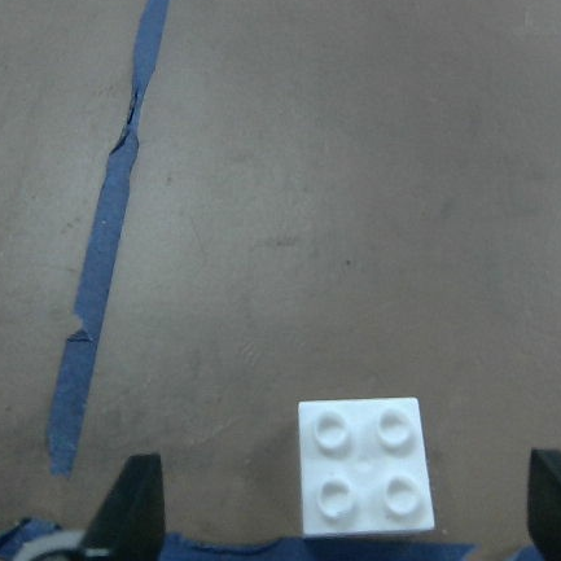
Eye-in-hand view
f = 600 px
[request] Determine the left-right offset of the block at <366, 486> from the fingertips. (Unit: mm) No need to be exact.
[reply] right 5 mm
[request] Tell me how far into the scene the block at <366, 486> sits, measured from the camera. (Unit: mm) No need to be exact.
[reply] 148 mm
